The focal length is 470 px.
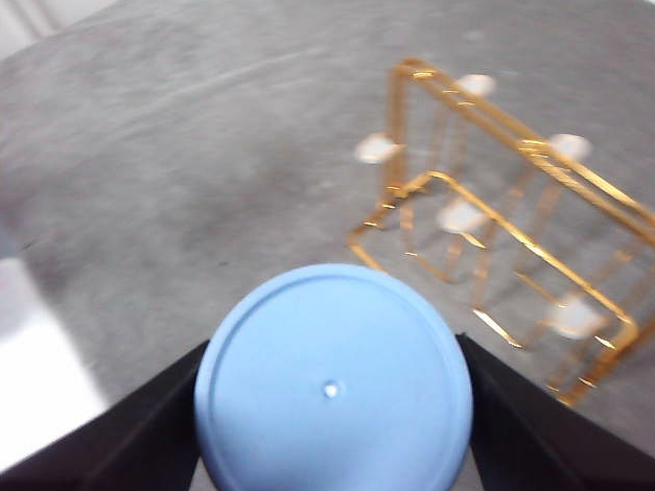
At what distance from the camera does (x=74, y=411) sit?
0.405 m

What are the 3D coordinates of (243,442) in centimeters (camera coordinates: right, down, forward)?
(-1.6, 3.8, 9.2)

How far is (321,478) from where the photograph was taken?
3.50 inches

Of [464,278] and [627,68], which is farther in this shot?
[627,68]

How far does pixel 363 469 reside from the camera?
0.089m

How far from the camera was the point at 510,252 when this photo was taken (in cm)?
43.8

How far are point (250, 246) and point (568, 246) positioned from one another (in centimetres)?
30.3

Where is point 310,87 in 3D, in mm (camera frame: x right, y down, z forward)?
(-20, -195, 578)

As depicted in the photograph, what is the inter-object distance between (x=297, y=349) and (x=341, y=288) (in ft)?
0.054

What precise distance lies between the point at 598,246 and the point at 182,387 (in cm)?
43.7

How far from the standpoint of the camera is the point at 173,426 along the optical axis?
0.095 metres

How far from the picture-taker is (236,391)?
9.7cm

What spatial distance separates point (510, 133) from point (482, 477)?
476mm

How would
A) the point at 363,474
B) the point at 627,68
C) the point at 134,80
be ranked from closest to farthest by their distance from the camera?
the point at 363,474
the point at 627,68
the point at 134,80

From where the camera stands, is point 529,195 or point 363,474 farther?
point 529,195

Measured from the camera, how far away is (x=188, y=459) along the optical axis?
0.338 ft

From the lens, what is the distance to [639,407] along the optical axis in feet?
1.185

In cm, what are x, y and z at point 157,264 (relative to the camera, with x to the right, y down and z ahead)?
(-16.9, 1.9, 47.1)

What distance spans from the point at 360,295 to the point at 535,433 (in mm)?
42

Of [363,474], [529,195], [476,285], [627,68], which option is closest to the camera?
[363,474]

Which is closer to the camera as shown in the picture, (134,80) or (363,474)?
(363,474)

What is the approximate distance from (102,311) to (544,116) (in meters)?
0.500

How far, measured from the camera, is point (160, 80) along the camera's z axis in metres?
0.611
